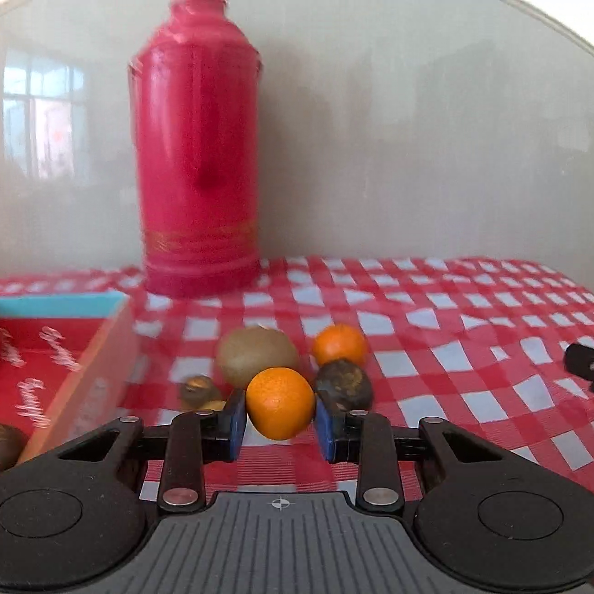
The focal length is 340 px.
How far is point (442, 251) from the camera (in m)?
0.528
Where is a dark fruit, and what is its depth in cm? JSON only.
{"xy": [340, 378], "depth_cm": 21.8}
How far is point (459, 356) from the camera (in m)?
0.275
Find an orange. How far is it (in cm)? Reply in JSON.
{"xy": [279, 399], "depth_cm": 12.5}
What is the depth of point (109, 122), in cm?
40.0
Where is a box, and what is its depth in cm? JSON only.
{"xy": [46, 366], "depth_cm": 24.9}
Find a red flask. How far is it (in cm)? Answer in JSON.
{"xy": [193, 83], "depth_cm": 24.1}
